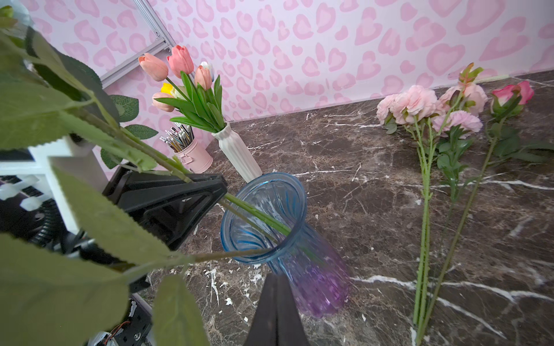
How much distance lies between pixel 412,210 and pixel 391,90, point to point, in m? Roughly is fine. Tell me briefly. Approximately 0.40 m.
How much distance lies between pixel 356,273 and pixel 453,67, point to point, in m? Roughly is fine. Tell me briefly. Approximately 0.55 m.
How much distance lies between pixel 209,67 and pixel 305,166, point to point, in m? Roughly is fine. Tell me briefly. Approximately 0.32 m.
